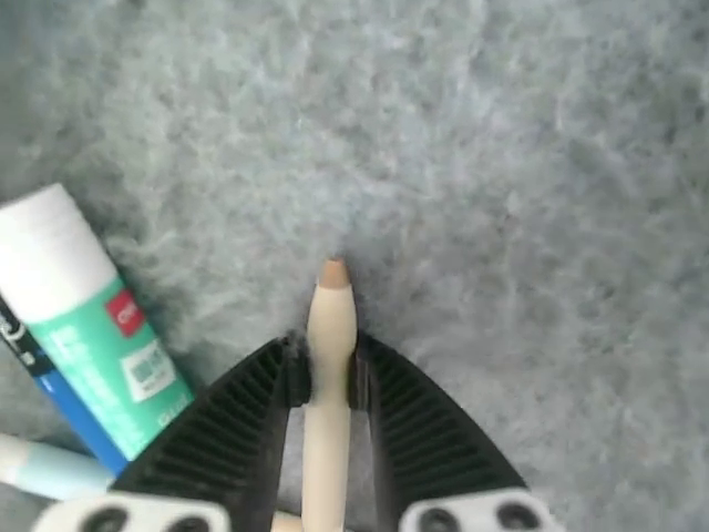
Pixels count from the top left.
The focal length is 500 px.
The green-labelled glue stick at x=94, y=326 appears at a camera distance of 4.0in.
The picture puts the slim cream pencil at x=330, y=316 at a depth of 4.5in.
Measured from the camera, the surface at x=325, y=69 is 3.8in away.
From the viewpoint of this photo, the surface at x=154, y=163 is 4.1in away.
